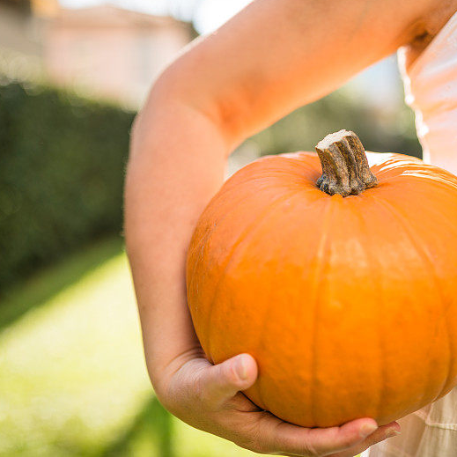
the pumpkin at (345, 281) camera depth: 47.2 centimeters
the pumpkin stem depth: 53.9 centimeters
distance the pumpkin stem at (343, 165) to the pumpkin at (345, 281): 11.5 centimeters
